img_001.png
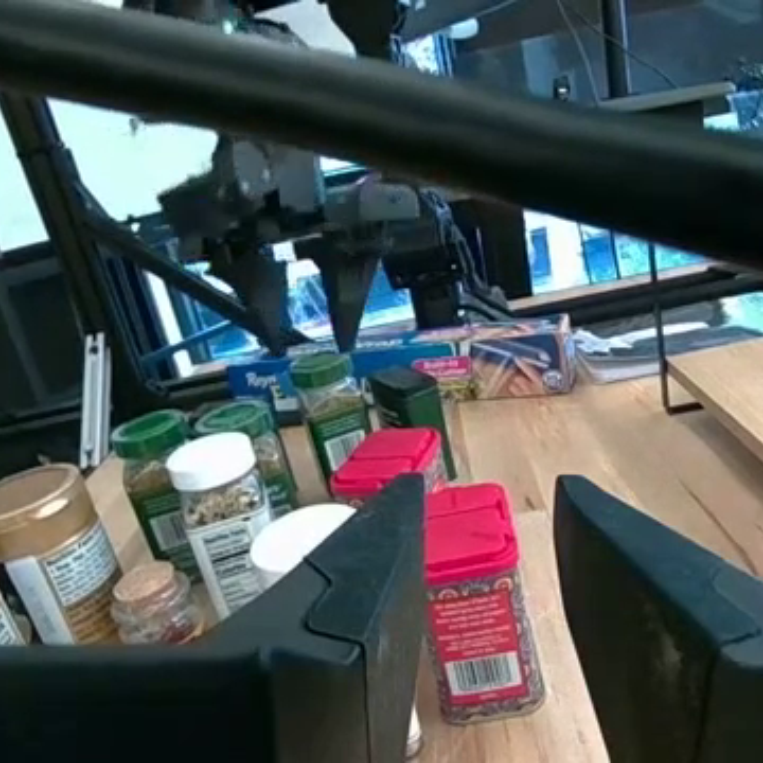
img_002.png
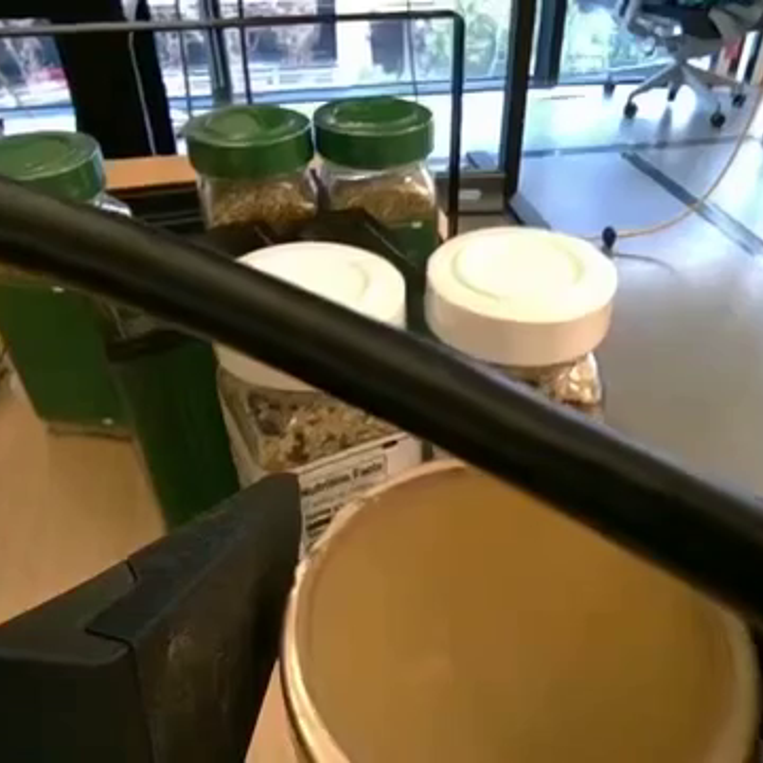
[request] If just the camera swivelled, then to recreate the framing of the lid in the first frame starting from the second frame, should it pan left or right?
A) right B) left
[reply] A)
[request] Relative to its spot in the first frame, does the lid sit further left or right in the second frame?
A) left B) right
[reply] B)
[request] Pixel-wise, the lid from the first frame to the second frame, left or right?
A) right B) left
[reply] A)
